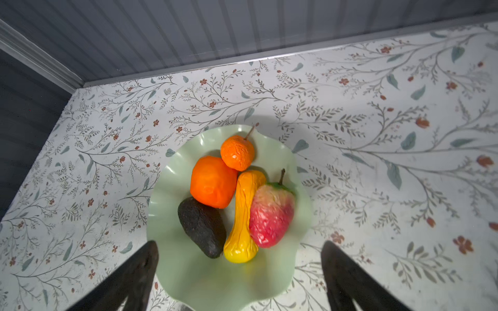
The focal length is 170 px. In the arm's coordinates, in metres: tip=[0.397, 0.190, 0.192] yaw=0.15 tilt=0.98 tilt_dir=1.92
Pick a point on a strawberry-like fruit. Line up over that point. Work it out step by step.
Strawberry-like fruit: pixel (272, 206)
Spot straight below the gripper: (269, 249)
Offset right in the image ≈ 0.011 m
Offset up in the image ≈ 0.039 m
Image right, in the arm's axes = (cos(yaw), sin(yaw)) = (cos(0.15), sin(0.15)) = (0.989, 0.149)
Image up, in the arm's axes = (-sin(yaw), cos(yaw)) = (-0.149, 0.989)
Move = offset right * image right + offset up * image up = 0.011 * (0.989, 0.149) + 0.039 * (-0.149, 0.989) = (0.005, 0.040) m
Goal = tip + move = (0.397, 0.190) + (0.005, 0.040) = (0.402, 0.230) m
Length of the move = sqrt(0.005^2 + 0.040^2) = 0.040 m
Lined up before moving (within 0.02 m)? 0.040 >= 0.02, so no
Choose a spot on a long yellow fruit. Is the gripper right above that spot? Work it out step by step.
Long yellow fruit: pixel (241, 248)
Spot straight below the gripper: (269, 249)
Offset right in the image ≈ -0.036 m
Offset up in the image ≈ 0.000 m
Image right, in the arm's axes = (cos(yaw), sin(yaw)) = (cos(0.15), sin(0.15)) = (0.989, 0.149)
Image up, in the arm's axes = (-sin(yaw), cos(yaw)) = (-0.149, 0.989)
Move = offset right * image right + offset up * image up = -0.036 * (0.989, 0.149) + 0.000 * (-0.149, 0.989) = (-0.036, -0.005) m
Goal = tip + move = (0.397, 0.190) + (-0.036, -0.005) = (0.361, 0.185) m
Length of the move = sqrt((-0.036)^2 + (-0.005)^2) = 0.036 m
Lined up (within 0.02 m)? 0.036 >= 0.02, so no
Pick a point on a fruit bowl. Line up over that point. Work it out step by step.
Fruit bowl: pixel (211, 284)
Spot straight below the gripper: (269, 249)
Offset right in the image ≈ -0.076 m
Offset up in the image ≈ -0.036 m
Image right, in the arm's axes = (cos(yaw), sin(yaw)) = (cos(0.15), sin(0.15)) = (0.989, 0.149)
Image up, in the arm's axes = (-sin(yaw), cos(yaw)) = (-0.149, 0.989)
Move = offset right * image right + offset up * image up = -0.076 * (0.989, 0.149) + (-0.036) * (-0.149, 0.989) = (-0.070, -0.047) m
Goal = tip + move = (0.397, 0.190) + (-0.070, -0.047) = (0.327, 0.143) m
Length of the move = sqrt((-0.070)^2 + (-0.047)^2) = 0.084 m
Lined up before moving (within 0.02 m)? 0.084 >= 0.02, so no
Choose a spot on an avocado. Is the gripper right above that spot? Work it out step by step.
Avocado: pixel (201, 221)
Spot straight below the gripper: (269, 249)
Offset right in the image ≈ -0.091 m
Offset up in the image ≈ 0.032 m
Image right, in the arm's axes = (cos(yaw), sin(yaw)) = (cos(0.15), sin(0.15)) = (0.989, 0.149)
Image up, in the arm's axes = (-sin(yaw), cos(yaw)) = (-0.149, 0.989)
Move = offset right * image right + offset up * image up = -0.091 * (0.989, 0.149) + 0.032 * (-0.149, 0.989) = (-0.095, 0.018) m
Goal = tip + move = (0.397, 0.190) + (-0.095, 0.018) = (0.302, 0.208) m
Length of the move = sqrt((-0.095)^2 + 0.018^2) = 0.097 m
Lined up (within 0.02 m)? 0.097 >= 0.02, so no
